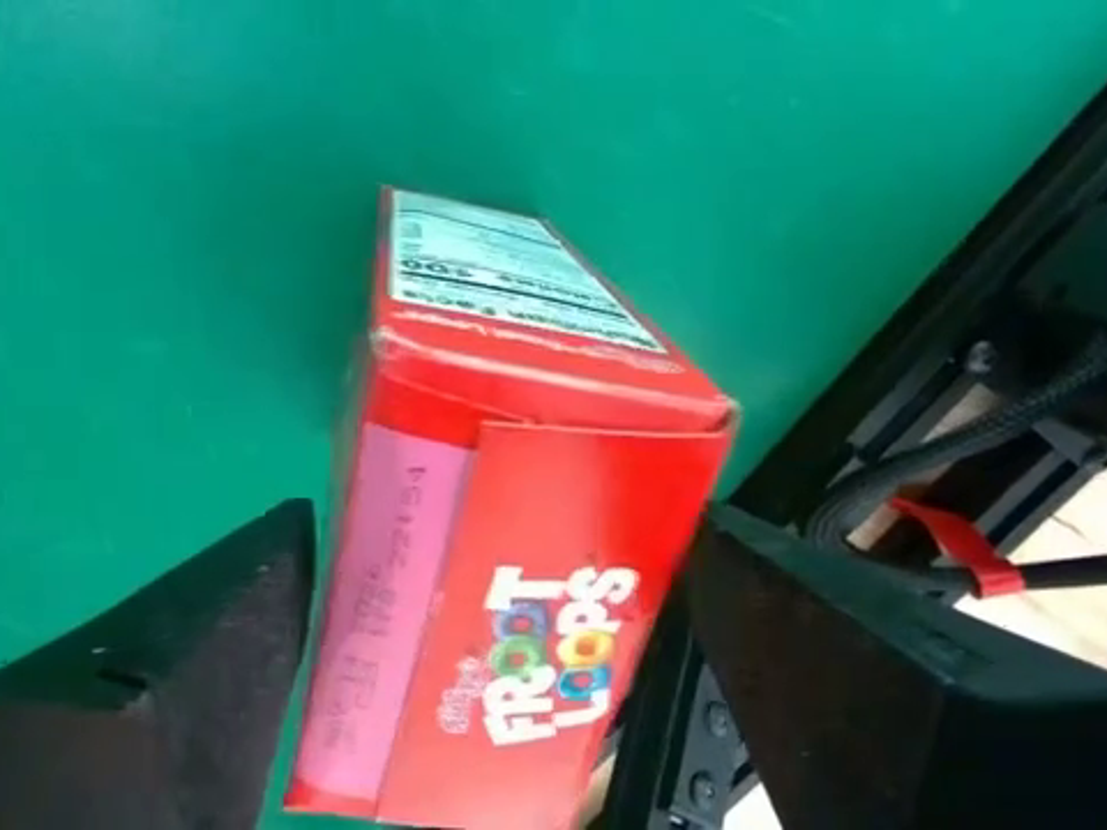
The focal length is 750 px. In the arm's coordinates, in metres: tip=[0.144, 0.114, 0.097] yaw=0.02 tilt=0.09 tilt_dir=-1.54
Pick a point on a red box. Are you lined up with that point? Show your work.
Red box: at (545, 423)
Where the gripper would land: (517, 539)
Error right in the image ≈ 0.001 m
Error up in the image ≈ 0.028 m
Image right, in the arm's axes = (cos(yaw), sin(yaw)) = (cos(0.02), sin(0.02)) = (1.000, 0.020)
Image up, in the arm's axes = (-sin(yaw), cos(yaw)) = (-0.020, 1.000)
Move = error right · image right + error up · image up = 0.001 · (1.000, 0.020) + 0.028 · (-0.020, 1.000) = (0.000, 0.028) m
New position = tip + move = (0.144, 0.114) + (0.000, 0.028) = (0.144, 0.142) m
Length of the move = √(0.000² + 0.028²) = 0.028 m
Lined up (within 0.02 m)? 0.028 ≥ 0.02, so no
